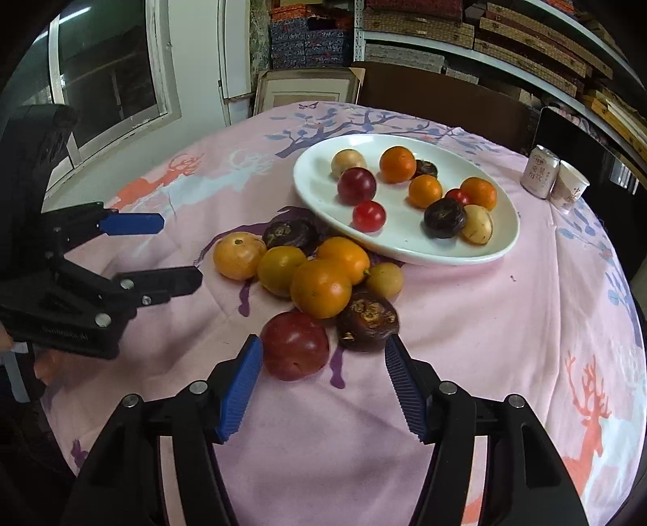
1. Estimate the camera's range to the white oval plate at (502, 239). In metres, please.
0.194
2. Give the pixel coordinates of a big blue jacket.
no big blue jacket in this image
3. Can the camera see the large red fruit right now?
yep
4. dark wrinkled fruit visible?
yep
